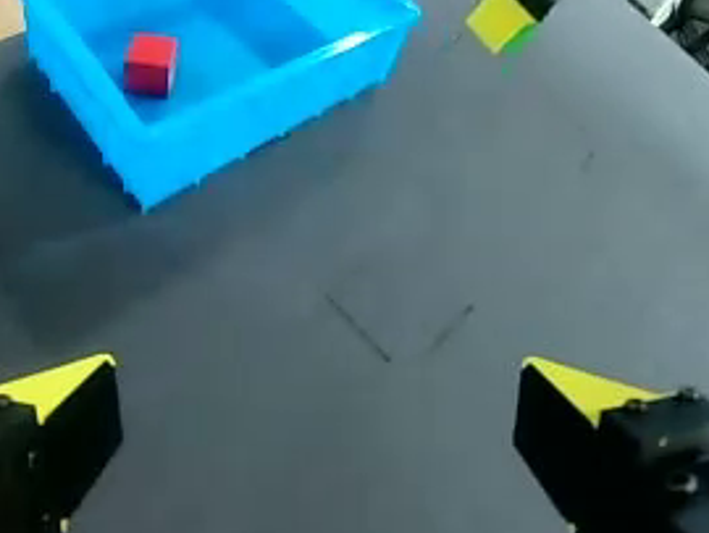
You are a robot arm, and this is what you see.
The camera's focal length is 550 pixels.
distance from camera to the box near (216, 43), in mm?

About 369 millimetres.

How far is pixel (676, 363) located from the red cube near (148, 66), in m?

About 0.421 metres.

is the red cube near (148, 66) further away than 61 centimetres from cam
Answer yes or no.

No.

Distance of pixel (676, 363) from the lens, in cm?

About 36.0 centimetres.

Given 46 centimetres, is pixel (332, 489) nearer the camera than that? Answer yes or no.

Yes.

